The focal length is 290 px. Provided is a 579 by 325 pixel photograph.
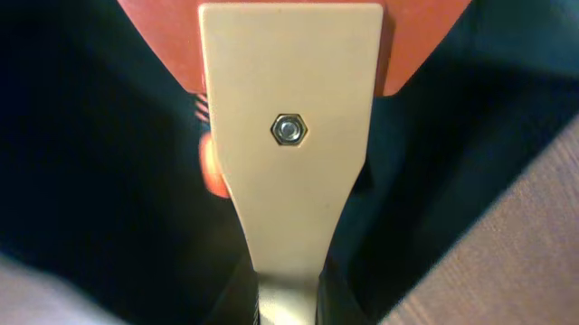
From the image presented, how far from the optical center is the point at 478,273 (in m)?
0.218

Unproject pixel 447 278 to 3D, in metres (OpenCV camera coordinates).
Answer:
(0.118, 0.086, 0.214)

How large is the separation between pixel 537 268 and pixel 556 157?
0.090m

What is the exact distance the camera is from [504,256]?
0.219 m

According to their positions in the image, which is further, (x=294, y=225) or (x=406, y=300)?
(x=406, y=300)

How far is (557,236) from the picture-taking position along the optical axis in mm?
223

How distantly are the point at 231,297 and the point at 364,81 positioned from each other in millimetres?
57

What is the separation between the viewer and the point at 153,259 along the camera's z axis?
7.06 inches

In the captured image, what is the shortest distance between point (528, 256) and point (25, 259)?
13.37 inches

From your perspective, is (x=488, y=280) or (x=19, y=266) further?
(x=488, y=280)

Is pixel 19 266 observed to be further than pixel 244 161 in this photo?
Yes

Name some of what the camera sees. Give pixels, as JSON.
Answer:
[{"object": "pale wooden handle", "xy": [288, 135]}]

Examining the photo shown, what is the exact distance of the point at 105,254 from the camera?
0.569ft

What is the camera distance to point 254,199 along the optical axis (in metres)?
0.074

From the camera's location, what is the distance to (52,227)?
165mm

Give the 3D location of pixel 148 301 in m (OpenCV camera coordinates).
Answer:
(-0.086, 0.088, 0.182)

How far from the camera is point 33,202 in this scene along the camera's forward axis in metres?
0.160

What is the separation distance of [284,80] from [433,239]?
19.0 centimetres
